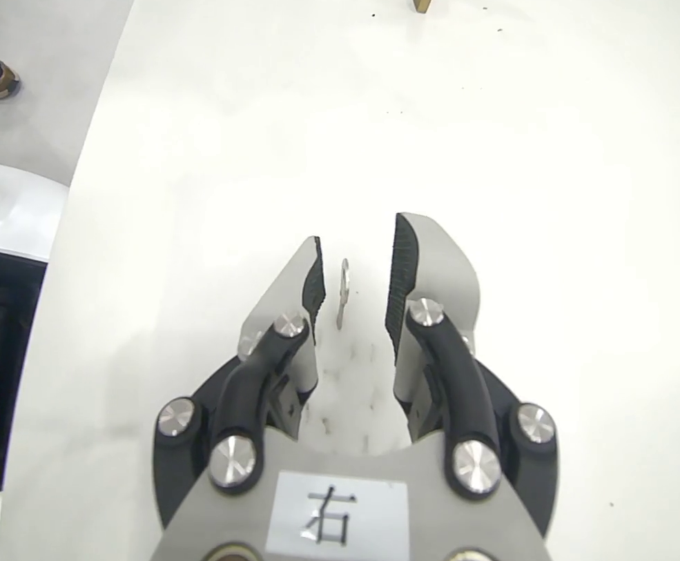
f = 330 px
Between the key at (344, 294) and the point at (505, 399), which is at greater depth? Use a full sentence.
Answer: Of the key at (344, 294) and the point at (505, 399), the one sitting further away is the key at (344, 294).
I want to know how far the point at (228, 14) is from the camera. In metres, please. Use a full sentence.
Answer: The estimated depth of the point at (228, 14) from the camera is 0.187 metres.
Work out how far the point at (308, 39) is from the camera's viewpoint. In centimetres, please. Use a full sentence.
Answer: The depth of the point at (308, 39) is 19.2 centimetres.
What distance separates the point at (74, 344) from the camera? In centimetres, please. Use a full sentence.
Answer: Along the camera's viewing axis, the point at (74, 344) is 14.0 centimetres out.
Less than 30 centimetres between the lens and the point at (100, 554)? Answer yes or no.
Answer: Yes.
